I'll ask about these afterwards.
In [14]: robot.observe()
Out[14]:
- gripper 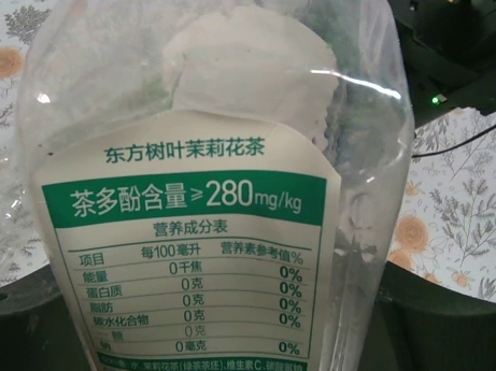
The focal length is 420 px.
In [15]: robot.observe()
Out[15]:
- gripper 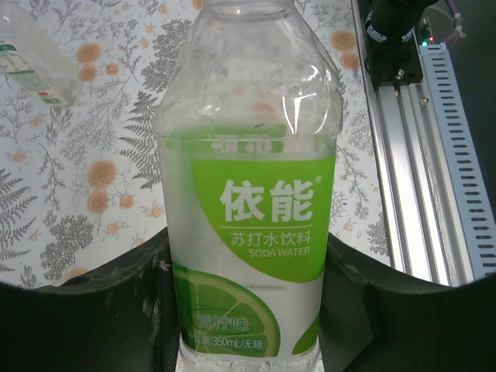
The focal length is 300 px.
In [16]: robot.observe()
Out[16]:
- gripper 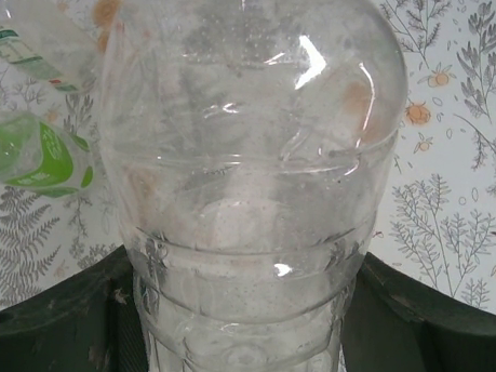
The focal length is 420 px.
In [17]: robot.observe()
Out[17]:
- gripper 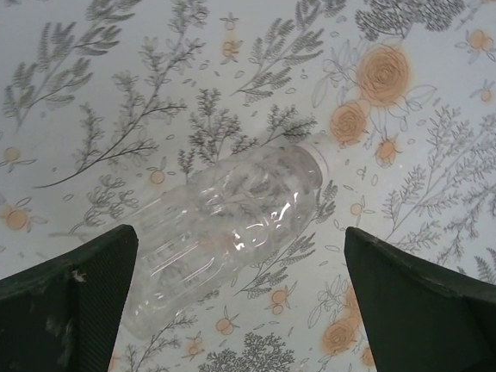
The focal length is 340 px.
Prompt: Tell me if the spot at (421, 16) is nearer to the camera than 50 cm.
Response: yes

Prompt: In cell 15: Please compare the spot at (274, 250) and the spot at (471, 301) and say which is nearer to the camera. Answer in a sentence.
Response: Of the spot at (471, 301) and the spot at (274, 250), the one nearer the lens is the spot at (471, 301).

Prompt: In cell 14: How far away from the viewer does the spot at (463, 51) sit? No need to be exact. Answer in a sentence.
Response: The range from the camera to the spot at (463, 51) is 25 cm.

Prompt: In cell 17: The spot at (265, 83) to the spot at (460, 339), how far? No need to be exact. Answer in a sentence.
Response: The vector from the spot at (265, 83) to the spot at (460, 339) has a length of 19 cm.

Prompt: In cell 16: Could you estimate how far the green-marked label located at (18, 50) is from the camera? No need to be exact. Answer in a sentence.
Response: In camera coordinates, the green-marked label located at (18, 50) has a depth of 38 cm.

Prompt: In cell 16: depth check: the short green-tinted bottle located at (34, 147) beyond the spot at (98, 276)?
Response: yes

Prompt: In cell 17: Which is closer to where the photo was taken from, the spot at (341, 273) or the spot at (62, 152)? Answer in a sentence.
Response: Comparing the spot at (341, 273) and the spot at (62, 152), the smaller distance from the camera belongs to the spot at (62, 152).

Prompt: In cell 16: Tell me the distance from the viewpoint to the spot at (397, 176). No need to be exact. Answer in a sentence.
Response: The spot at (397, 176) lies at roughly 37 cm from the camera.

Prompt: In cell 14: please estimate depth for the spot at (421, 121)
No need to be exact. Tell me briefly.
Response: The spot at (421, 121) is at a depth of 30 cm.

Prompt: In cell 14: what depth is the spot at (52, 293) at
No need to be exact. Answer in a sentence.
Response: The z-distance from the camera to the spot at (52, 293) is 8 cm.

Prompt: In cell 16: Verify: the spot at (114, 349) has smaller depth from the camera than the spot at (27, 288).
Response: yes

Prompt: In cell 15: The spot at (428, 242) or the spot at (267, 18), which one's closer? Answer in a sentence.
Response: Measured from the camera, the closer of the spot at (267, 18) and the spot at (428, 242) is the spot at (267, 18).

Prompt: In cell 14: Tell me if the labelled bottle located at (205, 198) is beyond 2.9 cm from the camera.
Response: yes

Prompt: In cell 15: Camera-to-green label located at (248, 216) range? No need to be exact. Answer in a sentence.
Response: The distance from the camera to the green label located at (248, 216) is 8 cm.

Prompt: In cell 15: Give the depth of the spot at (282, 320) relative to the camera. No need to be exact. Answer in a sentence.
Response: Measured from the camera, the spot at (282, 320) is 10 cm away.

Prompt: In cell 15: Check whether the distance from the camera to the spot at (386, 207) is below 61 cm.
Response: yes

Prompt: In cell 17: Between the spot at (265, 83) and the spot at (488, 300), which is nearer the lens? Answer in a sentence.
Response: Of the spot at (265, 83) and the spot at (488, 300), the one nearer the lens is the spot at (488, 300).

